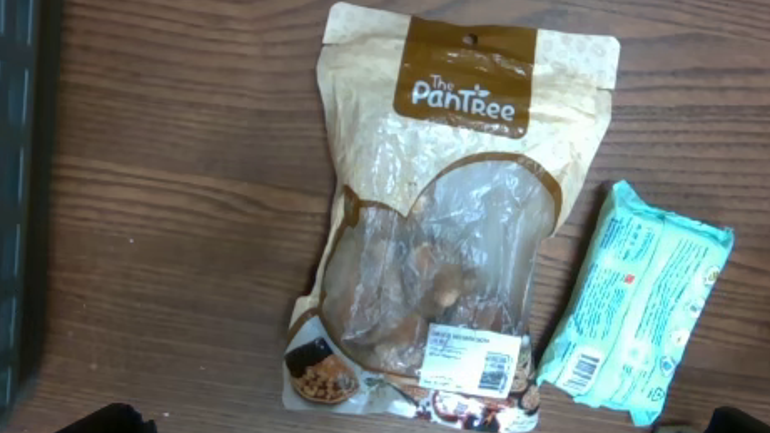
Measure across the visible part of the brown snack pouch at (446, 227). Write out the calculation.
Real size ≈ 21.4 cm
Edge pixels: (423, 416), (472, 27)
Apparent size = sqrt((472 - 423)^2 + (416 - 27)^2) = 392 px
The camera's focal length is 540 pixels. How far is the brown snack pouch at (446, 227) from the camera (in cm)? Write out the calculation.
Depth = focal length * real size / apparent size = 540 * 21.4 / 392 = 29.5 cm
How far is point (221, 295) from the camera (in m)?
0.314
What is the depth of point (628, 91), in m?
0.309
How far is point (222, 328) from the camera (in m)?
0.317
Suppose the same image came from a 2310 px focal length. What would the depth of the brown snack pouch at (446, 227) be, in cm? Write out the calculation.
Depth = focal length * real size / apparent size = 2310 * 21.4 / 392 = 126.1 cm
